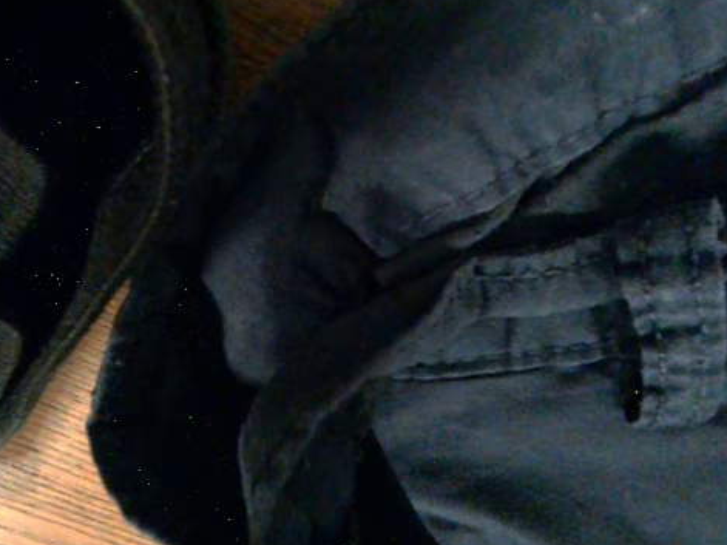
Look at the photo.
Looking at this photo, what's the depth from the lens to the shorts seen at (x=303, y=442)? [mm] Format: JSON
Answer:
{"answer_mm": 76}
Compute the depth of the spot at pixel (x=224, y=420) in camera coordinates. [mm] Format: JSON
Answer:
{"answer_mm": 97}
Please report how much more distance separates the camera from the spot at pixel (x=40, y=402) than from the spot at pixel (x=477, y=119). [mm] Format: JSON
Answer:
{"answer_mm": 20}
